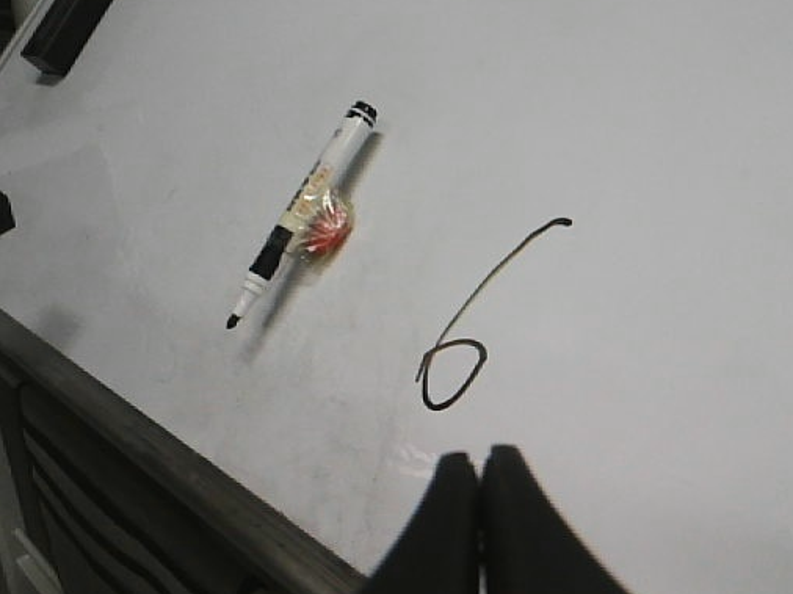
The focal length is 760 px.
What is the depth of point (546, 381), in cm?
30.6
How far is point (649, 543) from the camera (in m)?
0.26
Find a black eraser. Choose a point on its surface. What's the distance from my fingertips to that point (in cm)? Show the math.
Where the fingertips would meet: pixel (485, 507), depth ≈ 11.7 cm
Black eraser: pixel (77, 10), depth ≈ 71.3 cm
Ahead = object depth − fingertip depth = 71.3 − 11.7 = 59.6 cm
Right of the fingertips ≈ -37.2 cm
Down from the fingertips ≈ -29.7 cm
Distance = √(ahead² + right² + down²) = √(59.6² + (-37.2)² + (-29.7)²) = 76.3 cm
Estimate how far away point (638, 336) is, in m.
0.29
